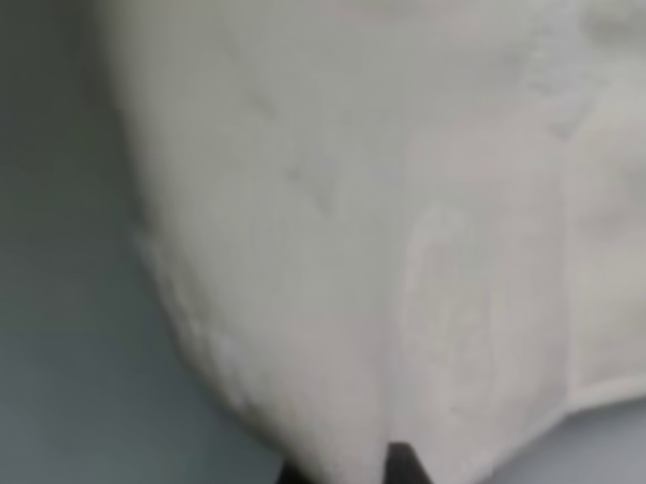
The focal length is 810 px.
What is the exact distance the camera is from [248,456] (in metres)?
0.18

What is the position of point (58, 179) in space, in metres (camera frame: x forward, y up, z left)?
(0.163, 0.012, 0.053)

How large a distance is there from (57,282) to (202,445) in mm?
48

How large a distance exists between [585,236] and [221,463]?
0.10 m

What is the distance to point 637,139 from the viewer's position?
0.18m

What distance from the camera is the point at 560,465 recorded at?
7.70 inches

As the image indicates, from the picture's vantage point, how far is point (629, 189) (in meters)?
0.19

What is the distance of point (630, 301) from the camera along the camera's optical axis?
18.9 centimetres

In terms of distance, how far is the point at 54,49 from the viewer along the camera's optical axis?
0.16m

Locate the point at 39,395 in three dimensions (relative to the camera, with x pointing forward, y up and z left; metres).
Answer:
(0.172, -0.033, 0.060)

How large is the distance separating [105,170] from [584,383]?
0.12 meters

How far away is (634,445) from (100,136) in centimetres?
14.3

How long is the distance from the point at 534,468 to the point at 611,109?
0.279 feet

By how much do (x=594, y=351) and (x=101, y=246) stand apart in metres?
0.11

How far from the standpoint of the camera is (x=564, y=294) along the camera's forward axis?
0.19m

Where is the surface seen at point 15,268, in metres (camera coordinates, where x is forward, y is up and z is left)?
(0.165, -0.005, 0.062)

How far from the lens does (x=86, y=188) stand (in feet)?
0.54

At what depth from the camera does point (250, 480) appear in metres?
0.18
